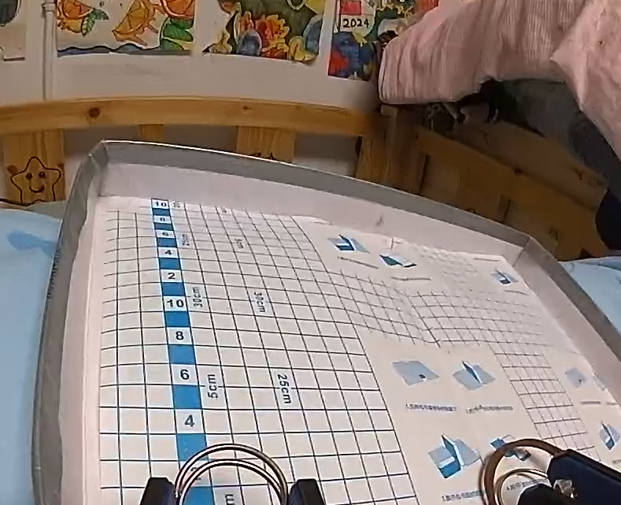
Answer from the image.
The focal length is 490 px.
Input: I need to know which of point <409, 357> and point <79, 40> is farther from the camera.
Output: point <79, 40>
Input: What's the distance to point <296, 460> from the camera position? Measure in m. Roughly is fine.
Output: 0.16
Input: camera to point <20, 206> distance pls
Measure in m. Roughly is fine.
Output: 0.83
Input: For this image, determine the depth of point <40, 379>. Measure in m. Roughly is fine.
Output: 0.12
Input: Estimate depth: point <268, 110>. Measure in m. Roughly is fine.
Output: 0.94
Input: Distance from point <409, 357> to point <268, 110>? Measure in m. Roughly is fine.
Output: 0.79
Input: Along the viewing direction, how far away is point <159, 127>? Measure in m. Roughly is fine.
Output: 0.88
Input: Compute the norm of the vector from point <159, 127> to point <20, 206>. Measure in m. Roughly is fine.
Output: 0.31
